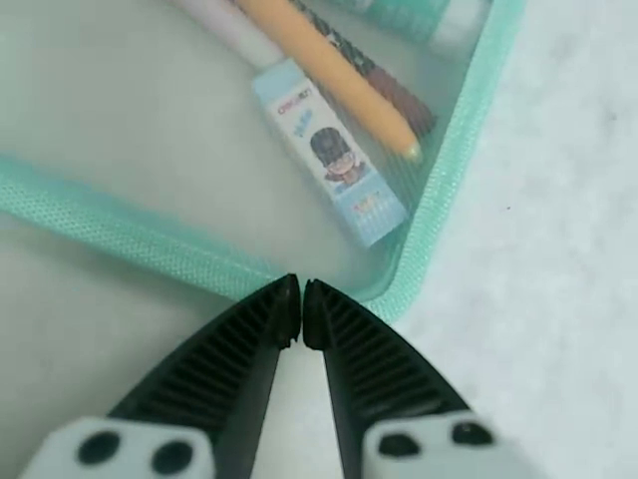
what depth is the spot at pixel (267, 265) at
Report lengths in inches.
5.9 inches
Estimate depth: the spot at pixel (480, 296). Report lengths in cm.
15.5 centimetres
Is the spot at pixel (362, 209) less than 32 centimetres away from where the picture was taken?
yes
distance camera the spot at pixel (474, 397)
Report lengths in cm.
15.1 centimetres
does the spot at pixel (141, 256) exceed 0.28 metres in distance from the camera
no
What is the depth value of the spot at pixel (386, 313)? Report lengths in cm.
13.9 centimetres
